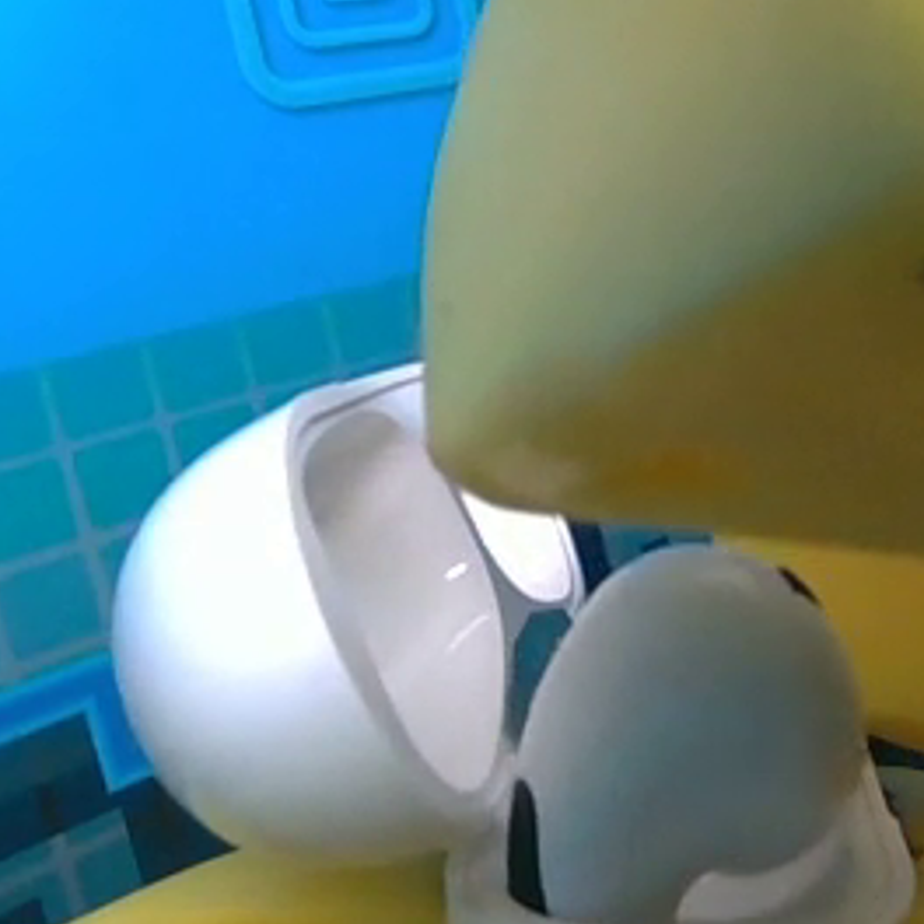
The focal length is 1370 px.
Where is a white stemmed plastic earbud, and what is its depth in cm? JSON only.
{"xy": [694, 743], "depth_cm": 6.0}
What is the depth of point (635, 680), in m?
0.062
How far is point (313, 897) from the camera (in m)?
0.067
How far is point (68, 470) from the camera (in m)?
0.488
